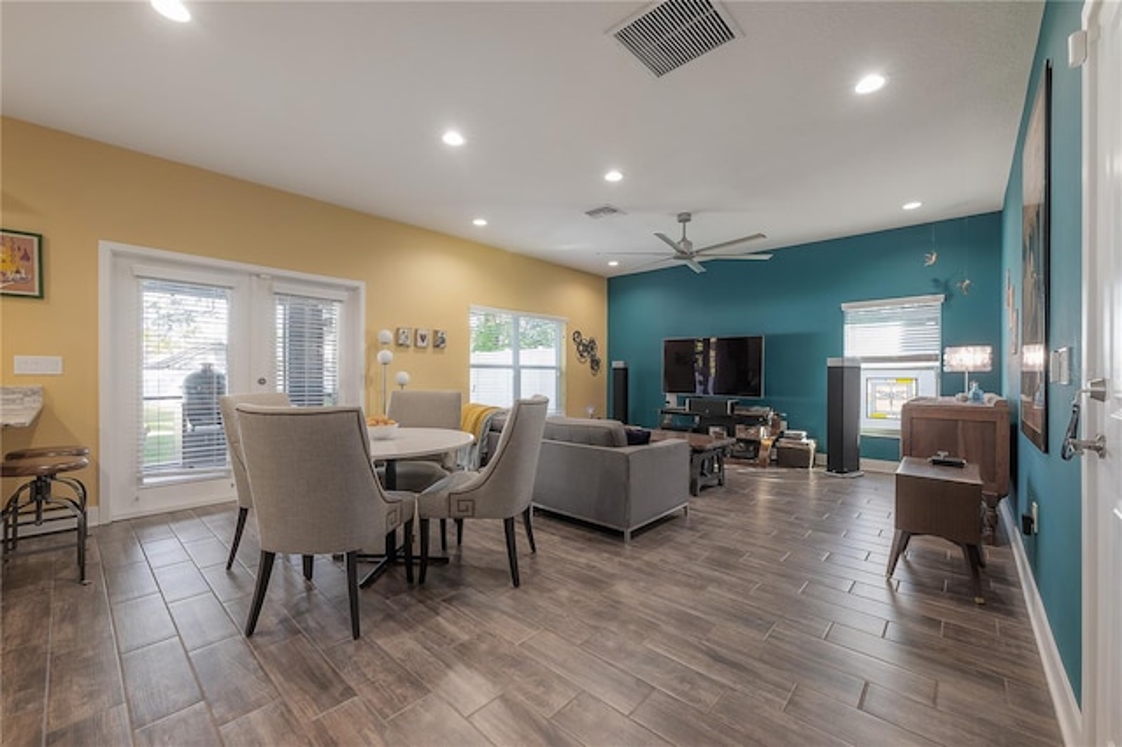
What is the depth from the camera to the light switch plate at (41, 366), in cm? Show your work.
Edge pixels: (13, 365), (63, 366)
Real span parallel to the image plane ≈ 34.1 cm
Apparent span = √((63 - 13)² + (366 - 365)²) = 50 px
Focal length ≈ 460 px
Distance from the camera = focal length × real span / apparent span = 460 × 34.1 / 50 = 313.7 cm
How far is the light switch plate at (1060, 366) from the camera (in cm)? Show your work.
Edge pixels: (1062, 346), (1063, 385)
Real span parallel to the image plane ≈ 12.5 cm
Apparent span = √((1063 - 1062)² + (385 - 346)²) = 39 px
Distance from the camera = focal length × real span / apparent span = 460 × 12.5 / 39 = 147.4 cm
